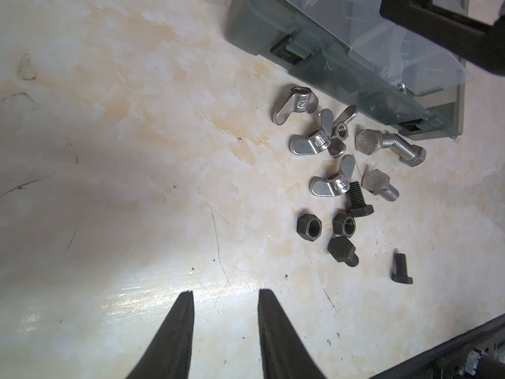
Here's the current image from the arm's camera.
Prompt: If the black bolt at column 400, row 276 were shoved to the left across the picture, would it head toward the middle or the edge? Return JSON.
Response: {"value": "the middle"}

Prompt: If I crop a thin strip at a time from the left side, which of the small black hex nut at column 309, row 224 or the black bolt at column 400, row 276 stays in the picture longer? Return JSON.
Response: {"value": "the black bolt"}

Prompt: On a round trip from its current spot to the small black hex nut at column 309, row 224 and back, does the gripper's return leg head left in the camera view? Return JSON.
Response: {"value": "yes"}

